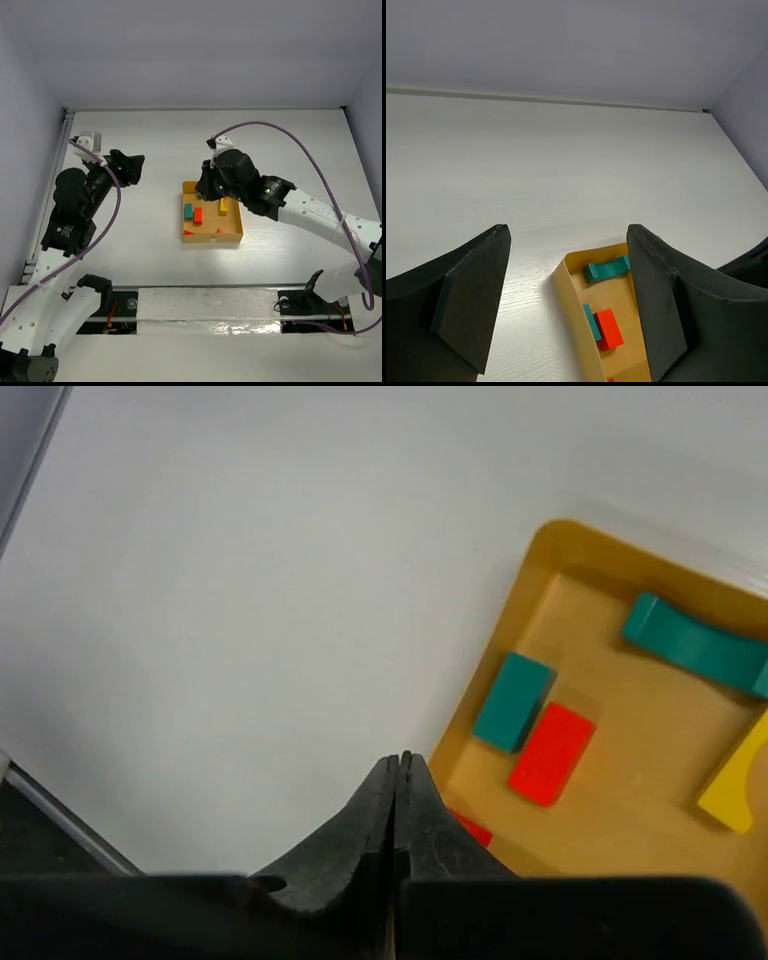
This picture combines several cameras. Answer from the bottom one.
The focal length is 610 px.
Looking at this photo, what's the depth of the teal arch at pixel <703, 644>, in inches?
The camera is 11.9 inches from the teal arch at pixel <703, 644>.

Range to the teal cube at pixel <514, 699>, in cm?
Roughly 32.4 centimetres from the viewpoint.

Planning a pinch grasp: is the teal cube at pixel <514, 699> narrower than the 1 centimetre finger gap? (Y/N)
N.

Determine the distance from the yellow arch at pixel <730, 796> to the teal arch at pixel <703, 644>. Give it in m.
I get 0.076 metres.

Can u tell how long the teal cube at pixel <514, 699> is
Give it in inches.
around 2.0 inches

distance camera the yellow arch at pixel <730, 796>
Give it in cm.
28.9 centimetres from the camera.

